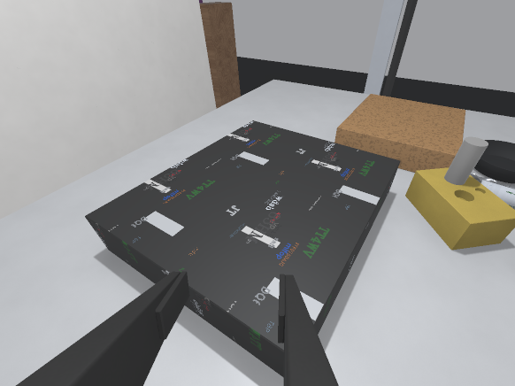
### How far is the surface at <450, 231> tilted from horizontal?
90 deg.

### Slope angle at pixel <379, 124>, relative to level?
0 deg.

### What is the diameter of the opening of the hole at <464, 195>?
2 cm.

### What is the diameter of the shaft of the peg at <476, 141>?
2 cm.

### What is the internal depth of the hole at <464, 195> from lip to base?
1 cm.

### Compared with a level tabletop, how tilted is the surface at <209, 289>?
0 deg.

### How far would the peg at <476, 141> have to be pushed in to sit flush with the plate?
5 cm.

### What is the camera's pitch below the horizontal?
38 deg.

